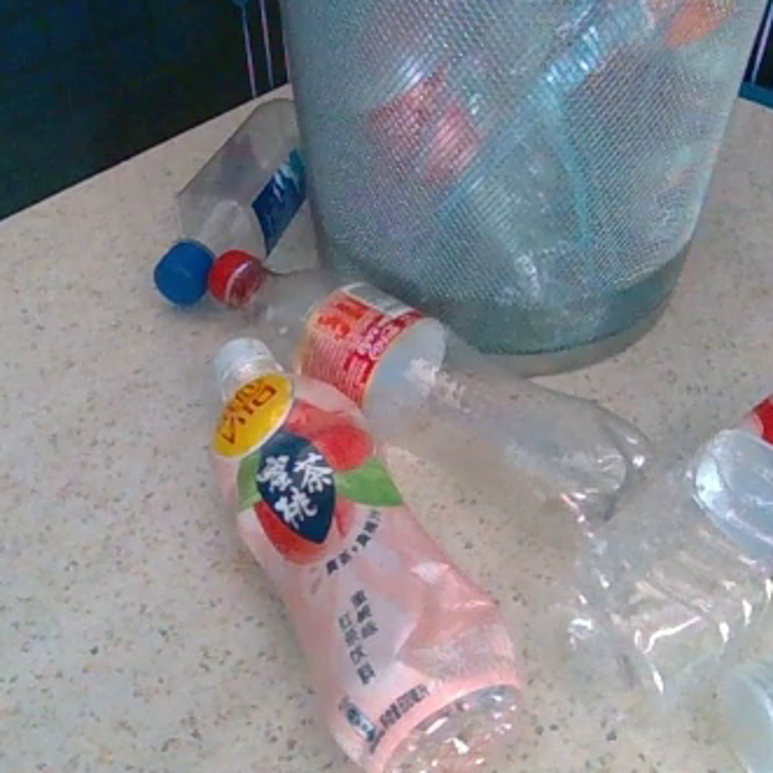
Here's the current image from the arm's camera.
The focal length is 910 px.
Horizontal direction for moving the pink bottle at (365, 582) to the white-capped bottle at (762, 512)? (left/right) right
To bring the blue-labelled bottle at (253, 197) over to the white-capped bottle at (762, 512), does the robot need to move it down or up in the image? down
Which direction must the blue-labelled bottle at (253, 197) be moved, horizontally, to be centred in the photograph? right
Against the pink bottle at (365, 582) as a reference, what is the depth of the blue-labelled bottle at (253, 197) relative to the camera? Answer farther or closer. farther
Relative to the blue-labelled bottle at (253, 197), is the pink bottle at (365, 582) up or down in the image? down
The white-capped bottle at (762, 512) doesn't move, so does the blue-labelled bottle at (253, 197) have to travel farther from the camera or closer to the camera to get to it? closer
